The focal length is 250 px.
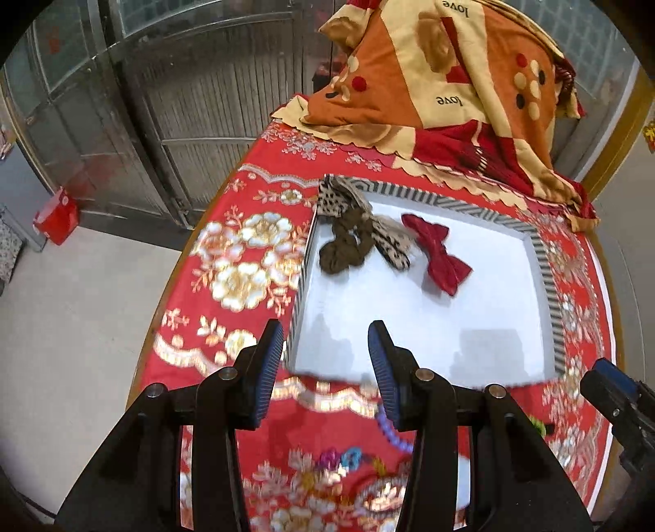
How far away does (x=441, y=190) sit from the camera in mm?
353

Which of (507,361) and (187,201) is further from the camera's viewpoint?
(187,201)

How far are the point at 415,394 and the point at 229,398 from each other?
0.198ft

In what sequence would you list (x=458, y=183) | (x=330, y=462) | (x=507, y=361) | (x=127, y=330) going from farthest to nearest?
(x=127, y=330)
(x=458, y=183)
(x=507, y=361)
(x=330, y=462)

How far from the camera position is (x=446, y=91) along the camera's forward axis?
35.9 centimetres

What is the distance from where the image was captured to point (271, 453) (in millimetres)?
182

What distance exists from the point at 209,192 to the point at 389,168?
0.951 meters

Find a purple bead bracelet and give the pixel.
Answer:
(391, 432)

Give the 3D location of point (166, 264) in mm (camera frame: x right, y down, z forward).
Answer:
(-873, -16, 1198)

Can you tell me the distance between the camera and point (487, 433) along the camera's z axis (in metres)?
0.050

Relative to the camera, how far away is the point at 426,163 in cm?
37.4

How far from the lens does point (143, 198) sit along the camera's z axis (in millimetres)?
1065

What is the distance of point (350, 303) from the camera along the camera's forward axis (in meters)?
0.255

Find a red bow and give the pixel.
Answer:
(440, 256)

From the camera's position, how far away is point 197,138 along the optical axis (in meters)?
0.775

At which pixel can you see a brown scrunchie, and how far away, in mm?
[348, 242], 266 mm

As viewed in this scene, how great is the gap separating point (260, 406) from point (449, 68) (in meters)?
0.558

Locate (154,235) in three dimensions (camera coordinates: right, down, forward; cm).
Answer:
(-101.7, -19.4, 125.5)

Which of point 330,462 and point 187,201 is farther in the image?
point 187,201

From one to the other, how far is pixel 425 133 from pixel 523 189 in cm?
23.2
